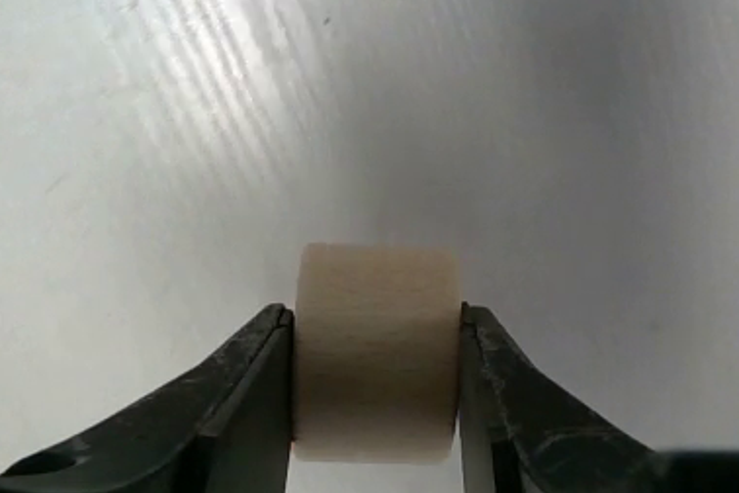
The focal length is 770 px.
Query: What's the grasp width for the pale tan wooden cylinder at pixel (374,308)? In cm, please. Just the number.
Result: 2.8
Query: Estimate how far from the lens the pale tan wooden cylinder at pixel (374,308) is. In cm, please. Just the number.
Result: 13.2
